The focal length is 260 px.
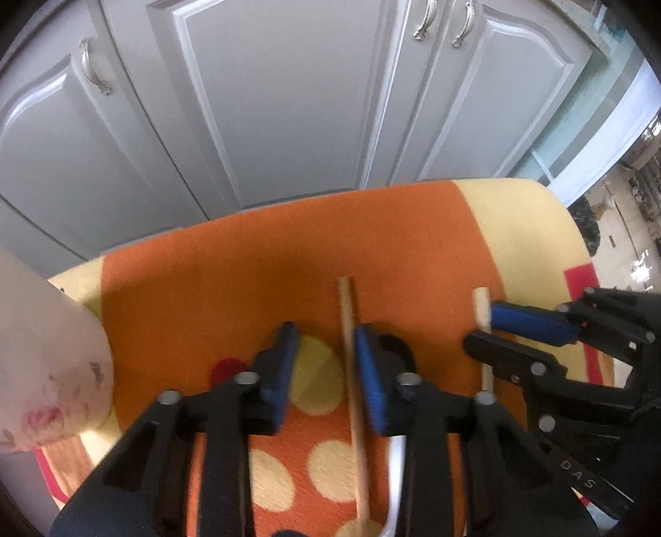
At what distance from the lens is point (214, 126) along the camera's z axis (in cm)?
33.6

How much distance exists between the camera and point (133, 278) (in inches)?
5.10

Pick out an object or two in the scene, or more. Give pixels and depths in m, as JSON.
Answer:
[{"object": "darker chopstick", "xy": [350, 357], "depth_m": 0.121}, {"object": "spotted cloth", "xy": [255, 273], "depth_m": 0.136}, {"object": "white spoon", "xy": [394, 478], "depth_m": 0.094}]

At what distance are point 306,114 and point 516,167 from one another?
2.430 ft

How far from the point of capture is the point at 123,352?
0.113 meters

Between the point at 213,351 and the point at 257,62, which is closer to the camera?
the point at 213,351

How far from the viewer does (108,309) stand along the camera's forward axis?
121 millimetres

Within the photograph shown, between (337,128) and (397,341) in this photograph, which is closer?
(397,341)

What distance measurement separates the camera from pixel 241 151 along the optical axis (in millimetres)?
406

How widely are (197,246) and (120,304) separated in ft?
0.221

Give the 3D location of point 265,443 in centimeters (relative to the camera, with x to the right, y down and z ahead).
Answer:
(-3.3, 8.8, 10.5)

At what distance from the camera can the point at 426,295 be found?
137 mm

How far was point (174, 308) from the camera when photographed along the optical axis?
0.126 meters

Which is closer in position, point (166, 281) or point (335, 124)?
point (166, 281)

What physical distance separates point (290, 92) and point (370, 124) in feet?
0.545

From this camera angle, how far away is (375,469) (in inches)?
4.00

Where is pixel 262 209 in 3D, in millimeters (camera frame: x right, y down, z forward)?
(-41, -36, 150)

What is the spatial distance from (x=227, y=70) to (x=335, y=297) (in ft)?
1.104
